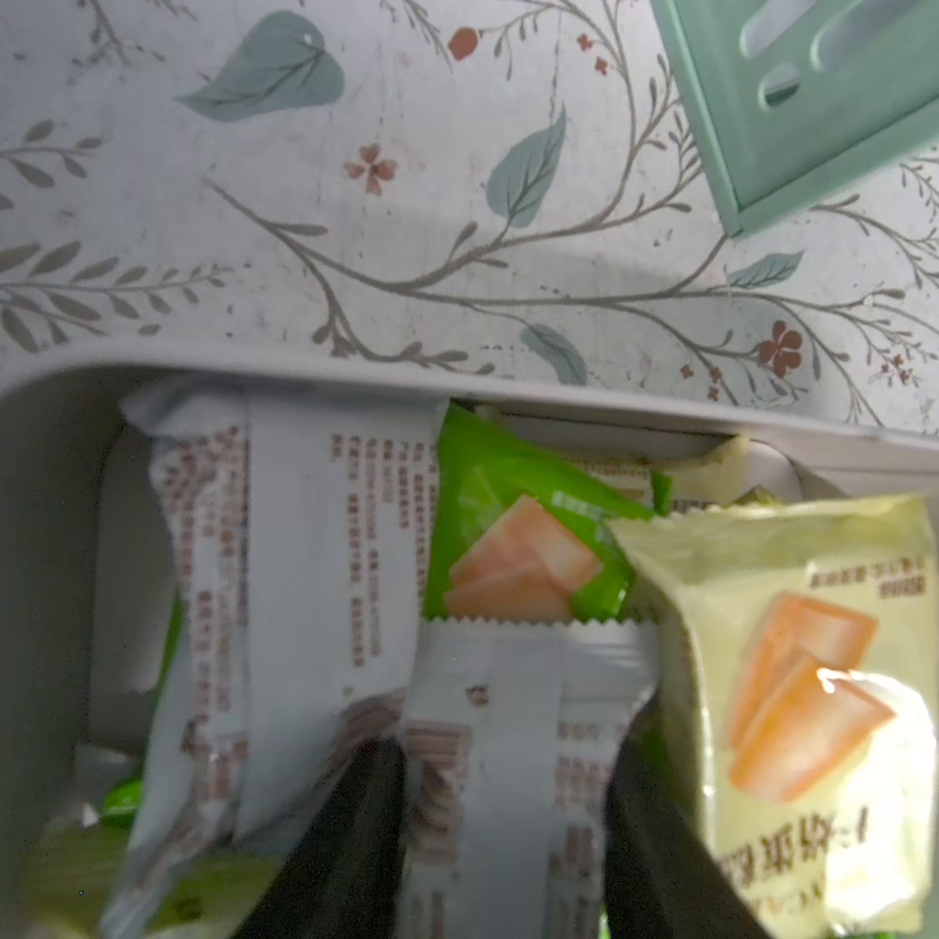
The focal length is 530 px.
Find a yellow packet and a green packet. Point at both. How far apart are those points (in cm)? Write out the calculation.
Yellow packet: at (801, 591), depth ≈ 8.1 cm
Green packet: at (525, 555), depth ≈ 9.4 cm
Offset in the image plane ≈ 4.2 cm
Depth offset = 9.4 - 8.1 = 1.3 cm
Distance = sqrt(offset in the image plane^2 + depth offset^2) = sqrt(4.2^2 + 1.3^2) = 4.4 cm
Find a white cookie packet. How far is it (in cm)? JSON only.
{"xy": [296, 483], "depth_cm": 7.9}
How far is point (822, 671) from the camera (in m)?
0.08
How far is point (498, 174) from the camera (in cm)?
13.0
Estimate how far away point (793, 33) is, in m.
0.12
